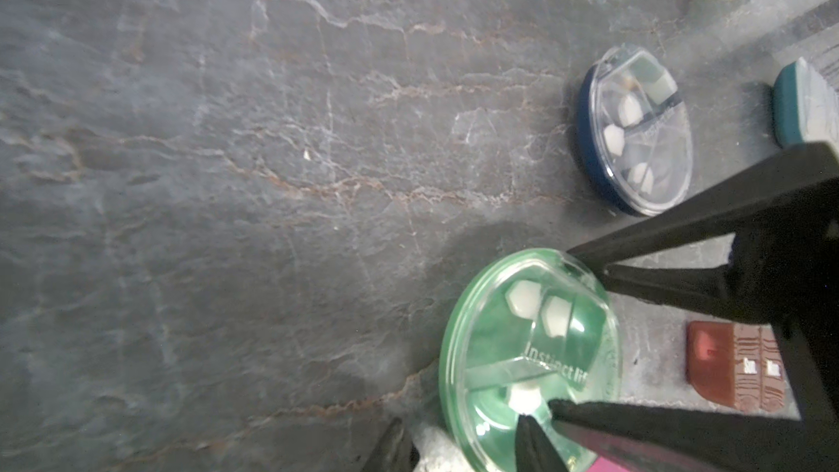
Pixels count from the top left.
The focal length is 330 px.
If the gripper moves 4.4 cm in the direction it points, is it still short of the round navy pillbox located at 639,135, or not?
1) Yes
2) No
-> 1
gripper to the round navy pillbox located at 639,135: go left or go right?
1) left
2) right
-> 2
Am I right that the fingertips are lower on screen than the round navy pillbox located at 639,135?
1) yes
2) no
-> 1
